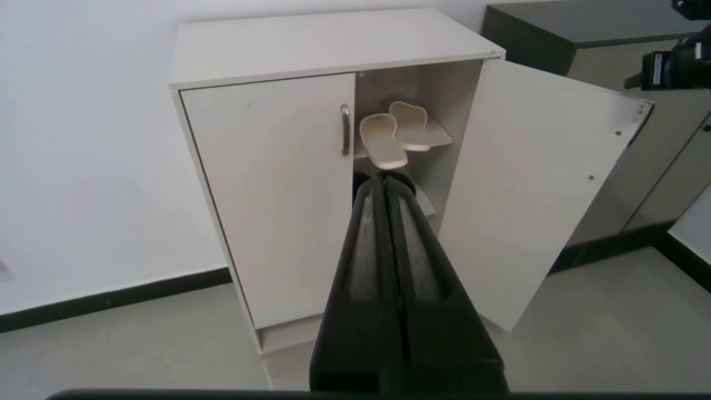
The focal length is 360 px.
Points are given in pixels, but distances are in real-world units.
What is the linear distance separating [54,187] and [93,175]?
0.08 m

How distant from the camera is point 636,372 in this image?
1.00 metres

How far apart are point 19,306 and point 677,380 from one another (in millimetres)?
1770

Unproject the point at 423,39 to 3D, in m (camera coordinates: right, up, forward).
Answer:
(0.110, 0.261, 0.574)

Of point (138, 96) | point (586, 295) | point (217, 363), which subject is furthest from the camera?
point (586, 295)

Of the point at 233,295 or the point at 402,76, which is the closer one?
the point at 402,76

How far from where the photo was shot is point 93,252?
2.944ft

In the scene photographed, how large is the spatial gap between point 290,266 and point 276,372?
1.221 feet

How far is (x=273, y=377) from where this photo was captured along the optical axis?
0.92 m

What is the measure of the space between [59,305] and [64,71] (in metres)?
0.67

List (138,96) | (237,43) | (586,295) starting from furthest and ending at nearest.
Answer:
(586,295) → (138,96) → (237,43)

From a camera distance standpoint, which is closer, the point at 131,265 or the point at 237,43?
the point at 237,43

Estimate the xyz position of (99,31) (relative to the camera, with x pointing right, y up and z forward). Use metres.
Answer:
(-0.430, 0.292, 0.610)

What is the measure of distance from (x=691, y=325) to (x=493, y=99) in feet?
3.64

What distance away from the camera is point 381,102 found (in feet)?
2.80

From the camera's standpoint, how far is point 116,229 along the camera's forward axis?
0.87 metres

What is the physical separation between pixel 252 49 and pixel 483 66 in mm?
356

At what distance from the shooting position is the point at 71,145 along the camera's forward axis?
2.346 feet

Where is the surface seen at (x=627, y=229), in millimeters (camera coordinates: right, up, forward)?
(894, -81, 1184)

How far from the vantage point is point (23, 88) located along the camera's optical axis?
63.2cm

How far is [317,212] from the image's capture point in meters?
0.66

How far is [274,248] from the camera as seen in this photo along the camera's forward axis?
2.244 ft
